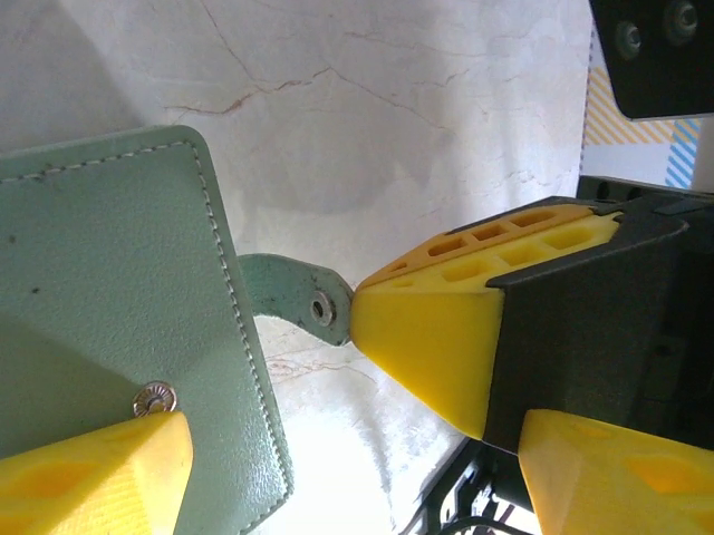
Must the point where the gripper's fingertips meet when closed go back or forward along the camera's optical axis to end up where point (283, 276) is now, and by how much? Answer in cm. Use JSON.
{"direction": "forward", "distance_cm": 3.0}

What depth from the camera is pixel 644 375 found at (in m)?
0.091

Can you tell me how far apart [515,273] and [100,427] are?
3.50 inches

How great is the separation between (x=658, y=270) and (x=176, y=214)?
9.8cm

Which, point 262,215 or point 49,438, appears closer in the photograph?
point 49,438

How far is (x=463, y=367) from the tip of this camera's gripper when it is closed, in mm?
27

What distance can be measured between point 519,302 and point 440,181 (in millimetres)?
165

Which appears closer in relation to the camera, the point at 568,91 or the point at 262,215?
the point at 262,215

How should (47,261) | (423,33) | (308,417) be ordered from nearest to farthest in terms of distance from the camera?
(47,261), (308,417), (423,33)

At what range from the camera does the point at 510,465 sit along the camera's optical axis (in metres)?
0.333

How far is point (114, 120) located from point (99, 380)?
0.062 meters

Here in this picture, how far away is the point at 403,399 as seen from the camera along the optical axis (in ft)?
0.804

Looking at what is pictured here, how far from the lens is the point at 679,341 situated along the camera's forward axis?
3.55 inches

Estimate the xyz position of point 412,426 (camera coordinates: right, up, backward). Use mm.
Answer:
(37, -93, -259)

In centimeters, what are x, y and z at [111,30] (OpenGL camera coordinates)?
(-5.7, 5.7, -10.3)

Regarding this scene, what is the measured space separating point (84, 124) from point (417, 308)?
0.088 meters

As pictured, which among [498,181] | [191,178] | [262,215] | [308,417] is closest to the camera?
[191,178]

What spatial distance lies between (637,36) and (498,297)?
76mm

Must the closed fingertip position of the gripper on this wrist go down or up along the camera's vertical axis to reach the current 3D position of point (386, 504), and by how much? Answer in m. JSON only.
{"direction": "down", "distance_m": 0.100}

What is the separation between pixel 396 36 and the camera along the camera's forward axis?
189mm

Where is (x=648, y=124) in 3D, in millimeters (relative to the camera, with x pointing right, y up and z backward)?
(342, 166, -497)

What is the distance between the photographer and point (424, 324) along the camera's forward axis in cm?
9.4

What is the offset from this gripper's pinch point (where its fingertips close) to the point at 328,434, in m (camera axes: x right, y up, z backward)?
(-0.011, -0.039, -0.103)

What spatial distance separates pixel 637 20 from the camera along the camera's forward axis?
102 millimetres

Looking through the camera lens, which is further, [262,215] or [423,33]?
[423,33]

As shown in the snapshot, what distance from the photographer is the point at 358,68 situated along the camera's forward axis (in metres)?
0.173

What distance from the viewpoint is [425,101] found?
215 mm
